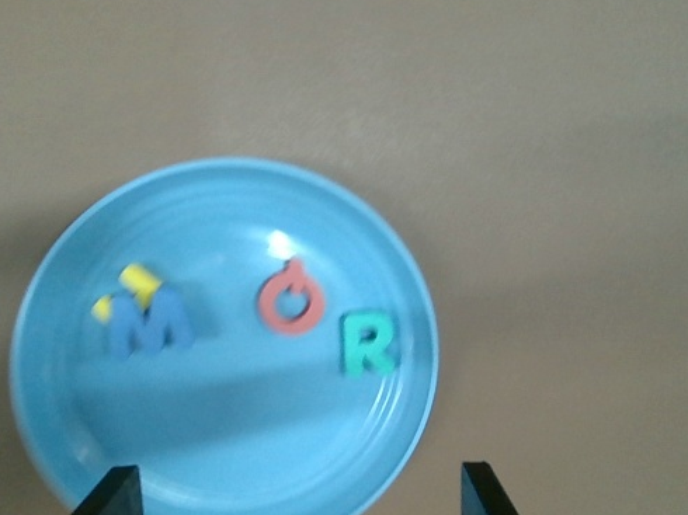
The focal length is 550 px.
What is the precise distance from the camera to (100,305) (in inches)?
9.99

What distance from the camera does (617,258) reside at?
310 mm

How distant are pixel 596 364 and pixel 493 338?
67 mm

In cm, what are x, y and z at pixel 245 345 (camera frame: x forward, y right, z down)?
(27.2, -5.0, 4.5)

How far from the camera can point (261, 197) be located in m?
0.260

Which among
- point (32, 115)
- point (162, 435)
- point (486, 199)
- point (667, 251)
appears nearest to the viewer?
point (32, 115)

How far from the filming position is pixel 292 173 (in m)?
0.247

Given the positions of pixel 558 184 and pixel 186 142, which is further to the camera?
pixel 558 184

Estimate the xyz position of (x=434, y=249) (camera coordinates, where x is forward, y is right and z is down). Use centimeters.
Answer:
(29.0, 4.8, -0.4)

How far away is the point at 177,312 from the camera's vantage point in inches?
10.04

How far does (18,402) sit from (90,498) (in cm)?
13.9

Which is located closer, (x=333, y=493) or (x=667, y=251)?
(x=333, y=493)

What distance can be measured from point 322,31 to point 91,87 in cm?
11.2

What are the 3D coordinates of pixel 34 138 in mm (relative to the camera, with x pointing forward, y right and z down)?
(249, -143, -55)

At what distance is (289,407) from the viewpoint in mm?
279

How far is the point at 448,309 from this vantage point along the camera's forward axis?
0.295m

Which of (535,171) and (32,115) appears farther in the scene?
(535,171)

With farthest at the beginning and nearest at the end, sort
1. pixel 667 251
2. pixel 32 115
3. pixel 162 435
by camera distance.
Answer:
1. pixel 667 251
2. pixel 162 435
3. pixel 32 115

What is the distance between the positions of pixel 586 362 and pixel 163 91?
27.1cm

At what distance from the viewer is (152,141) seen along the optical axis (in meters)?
0.259

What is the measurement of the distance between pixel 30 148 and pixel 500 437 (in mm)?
287

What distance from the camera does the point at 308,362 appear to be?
0.913ft

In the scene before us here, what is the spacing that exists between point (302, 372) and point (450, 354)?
0.269 ft
